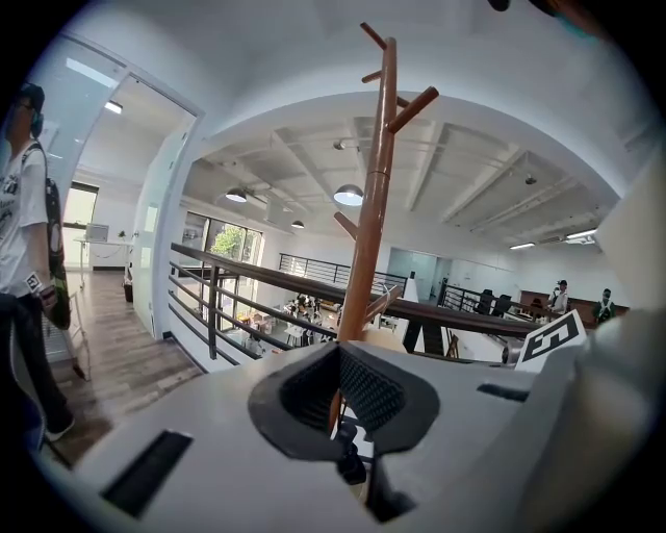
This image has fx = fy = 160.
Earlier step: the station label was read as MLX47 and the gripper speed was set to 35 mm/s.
1. Would you say the point at (231,210) or the point @ (374,198) is farther from the camera?
point at (231,210)
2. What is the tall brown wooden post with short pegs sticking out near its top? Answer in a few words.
A wooden coat stand
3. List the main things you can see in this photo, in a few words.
Wooden coat stand, railing, people, ceiling lamps, open door, marker card
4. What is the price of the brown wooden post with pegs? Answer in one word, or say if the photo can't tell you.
Unknown
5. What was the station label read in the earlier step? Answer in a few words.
MLX47
